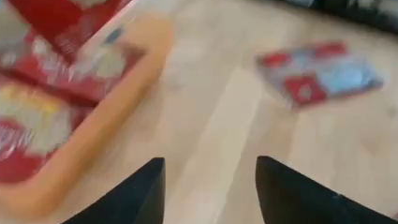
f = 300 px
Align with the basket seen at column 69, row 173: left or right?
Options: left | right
left
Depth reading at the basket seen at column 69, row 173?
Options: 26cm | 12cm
26cm
